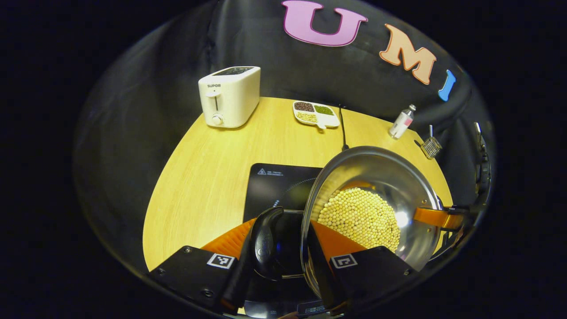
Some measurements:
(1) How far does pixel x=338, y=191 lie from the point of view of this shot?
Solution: 7.4 in
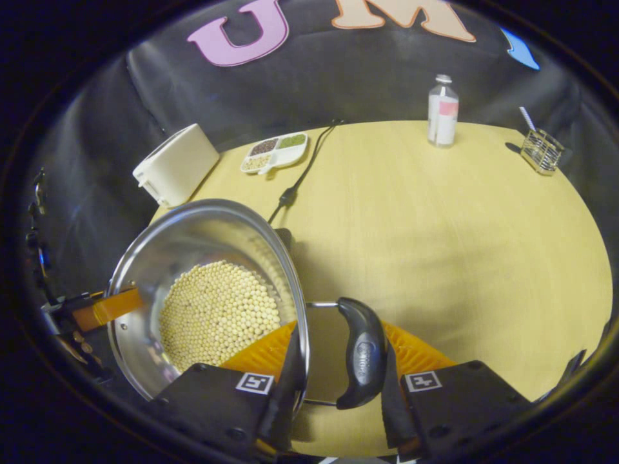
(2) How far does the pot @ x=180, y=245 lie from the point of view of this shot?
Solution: 8.0 in
